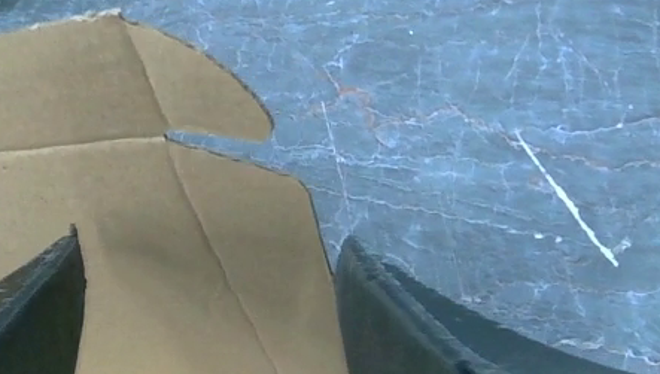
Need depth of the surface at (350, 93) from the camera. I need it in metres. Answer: Approx. 0.321 metres.
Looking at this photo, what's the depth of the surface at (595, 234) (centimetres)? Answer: Approx. 26.6 centimetres.
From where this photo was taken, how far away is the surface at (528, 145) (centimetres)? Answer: Approx. 29.0 centimetres.
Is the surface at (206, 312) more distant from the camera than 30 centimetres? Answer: No.
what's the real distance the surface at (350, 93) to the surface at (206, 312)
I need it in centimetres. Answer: Approx. 16.7 centimetres.
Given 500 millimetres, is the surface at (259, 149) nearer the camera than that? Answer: Yes.
